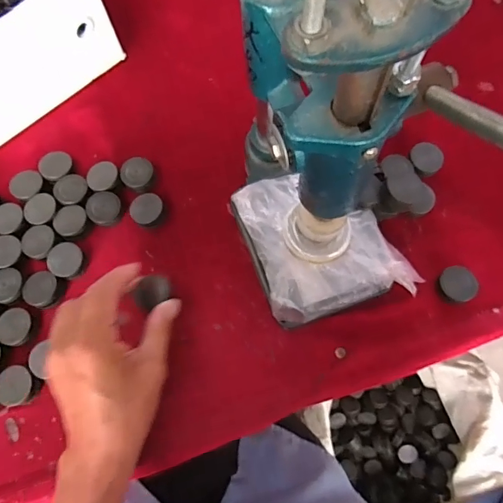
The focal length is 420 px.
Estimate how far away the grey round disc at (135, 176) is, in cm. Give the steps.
Edge pixels: (137, 156), (137, 191)
Actual size: about 3.6 cm
Size in the image = 191 - 156 = 35 px
Depth = focal length * actual size / size in the image = 420 * 3.6 / 35 = 43.2 cm
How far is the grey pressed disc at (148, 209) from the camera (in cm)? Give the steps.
Edge pixels: (129, 209), (163, 209)
Actual size: about 3.4 cm
Size in the image = 163 - 129 = 34 px
Depth = focal length * actual size / size in the image = 420 * 3.4 / 34 = 42.0 cm
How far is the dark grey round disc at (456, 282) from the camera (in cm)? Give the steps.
Edge pixels: (438, 284), (479, 284)
Actual size: about 3.7 cm
Size in the image = 479 - 438 = 41 px
Depth = focal length * actual size / size in the image = 420 * 3.7 / 41 = 37.9 cm
